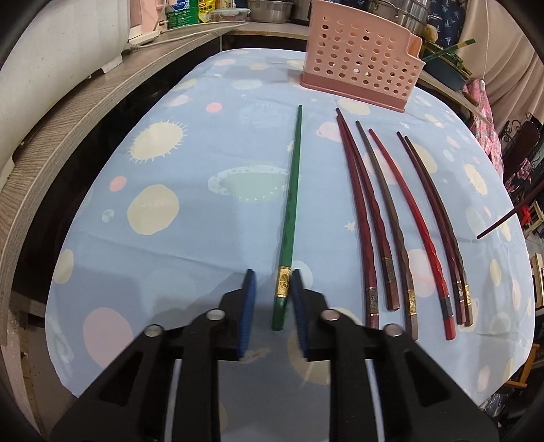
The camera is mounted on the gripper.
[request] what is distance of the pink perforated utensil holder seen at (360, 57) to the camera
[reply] 0.207 meters
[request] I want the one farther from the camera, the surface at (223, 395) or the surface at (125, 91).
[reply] the surface at (125, 91)
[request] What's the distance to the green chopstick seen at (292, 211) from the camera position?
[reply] 0.153 meters
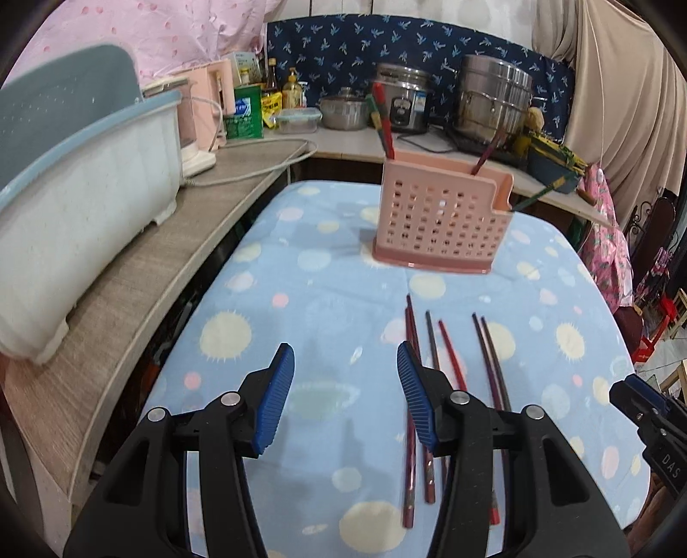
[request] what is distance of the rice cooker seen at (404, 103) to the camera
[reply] 0.741 meters
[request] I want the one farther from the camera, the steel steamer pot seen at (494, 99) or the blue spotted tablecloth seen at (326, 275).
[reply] the steel steamer pot
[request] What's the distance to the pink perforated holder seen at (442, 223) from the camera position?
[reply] 0.311 meters
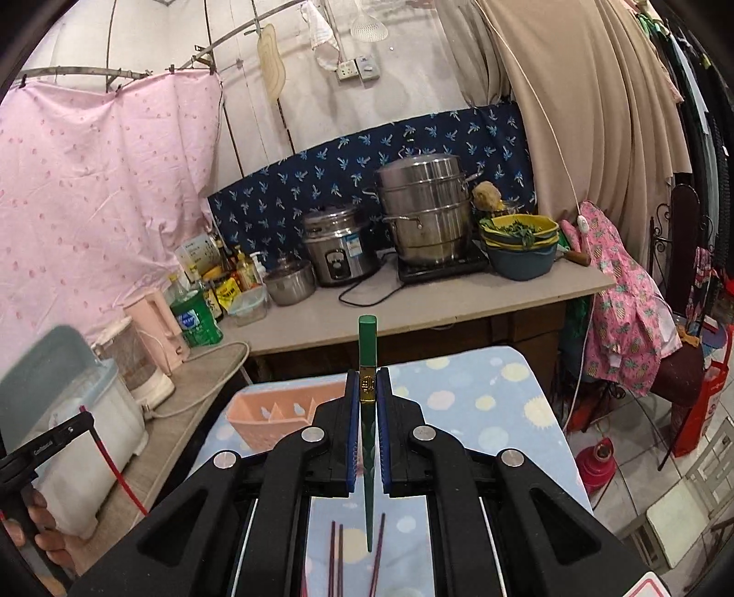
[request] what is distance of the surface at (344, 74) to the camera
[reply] 0.906 meters
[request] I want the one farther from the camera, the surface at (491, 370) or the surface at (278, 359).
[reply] the surface at (278, 359)
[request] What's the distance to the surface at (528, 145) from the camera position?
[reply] 0.821 meters
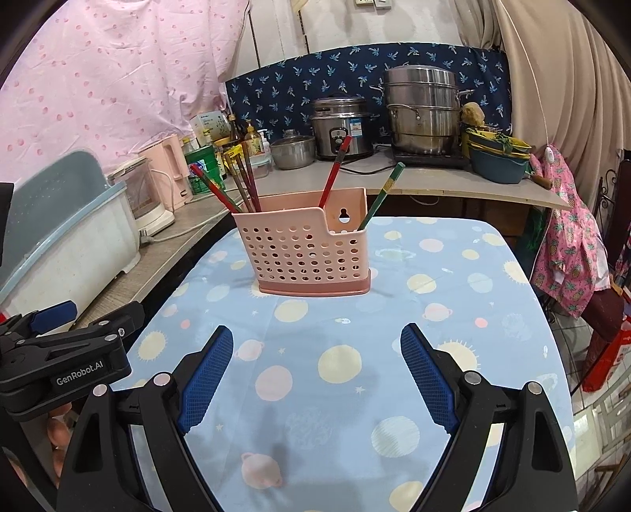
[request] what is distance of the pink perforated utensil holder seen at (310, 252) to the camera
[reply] 0.333 meters
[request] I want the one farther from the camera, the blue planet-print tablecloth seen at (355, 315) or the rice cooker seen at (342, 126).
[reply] the rice cooker
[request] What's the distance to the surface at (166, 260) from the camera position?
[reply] 0.432 meters
